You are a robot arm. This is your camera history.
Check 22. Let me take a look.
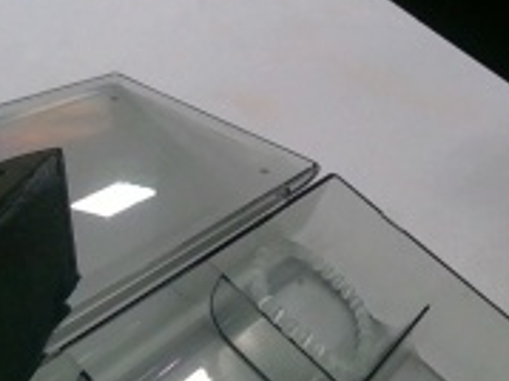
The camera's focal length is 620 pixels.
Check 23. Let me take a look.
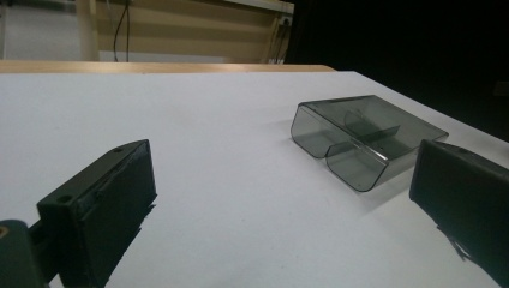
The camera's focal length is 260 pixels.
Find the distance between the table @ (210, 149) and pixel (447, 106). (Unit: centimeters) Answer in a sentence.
The distance from the table @ (210, 149) to pixel (447, 106) is 102.9 cm.
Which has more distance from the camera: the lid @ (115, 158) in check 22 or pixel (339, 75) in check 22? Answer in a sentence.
Between pixel (339, 75) in check 22 and the lid @ (115, 158) in check 22, the more distant from the lens is pixel (339, 75) in check 22.
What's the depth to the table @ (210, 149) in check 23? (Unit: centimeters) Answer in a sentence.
The distance from the camera to the table @ (210, 149) in check 23 comes out to 27.8 cm.
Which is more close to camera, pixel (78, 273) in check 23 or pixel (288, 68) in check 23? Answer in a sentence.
For pixel (78, 273) in check 23 versus pixel (288, 68) in check 23, closer to the camera is pixel (78, 273) in check 23.
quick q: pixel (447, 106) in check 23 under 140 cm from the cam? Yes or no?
yes
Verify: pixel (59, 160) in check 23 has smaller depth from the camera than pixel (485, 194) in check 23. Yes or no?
no
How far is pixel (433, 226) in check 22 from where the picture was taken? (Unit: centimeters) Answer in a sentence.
Seen from the camera, pixel (433, 226) in check 22 lies at a depth of 32.2 cm.
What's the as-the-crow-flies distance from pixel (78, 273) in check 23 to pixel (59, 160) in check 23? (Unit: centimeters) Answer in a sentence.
The straight-line distance between pixel (78, 273) in check 23 and pixel (59, 160) in check 23 is 19.5 cm.
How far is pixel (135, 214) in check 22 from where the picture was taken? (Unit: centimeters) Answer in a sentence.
The depth at pixel (135, 214) in check 22 is 25.6 cm.
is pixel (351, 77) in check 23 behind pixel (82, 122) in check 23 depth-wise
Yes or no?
yes
